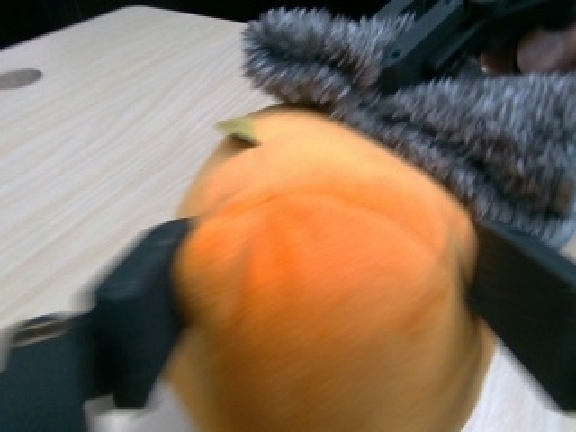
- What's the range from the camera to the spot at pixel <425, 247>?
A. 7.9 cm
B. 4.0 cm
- A
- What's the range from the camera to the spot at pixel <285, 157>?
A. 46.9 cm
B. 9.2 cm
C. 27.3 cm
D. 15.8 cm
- B
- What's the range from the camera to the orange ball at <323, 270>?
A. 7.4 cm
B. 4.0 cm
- A
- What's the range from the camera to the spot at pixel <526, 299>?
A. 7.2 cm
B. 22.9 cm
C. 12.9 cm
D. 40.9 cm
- A
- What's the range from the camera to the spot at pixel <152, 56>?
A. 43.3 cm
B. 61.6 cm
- A
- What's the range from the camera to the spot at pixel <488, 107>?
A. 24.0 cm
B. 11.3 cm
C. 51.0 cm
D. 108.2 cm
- B
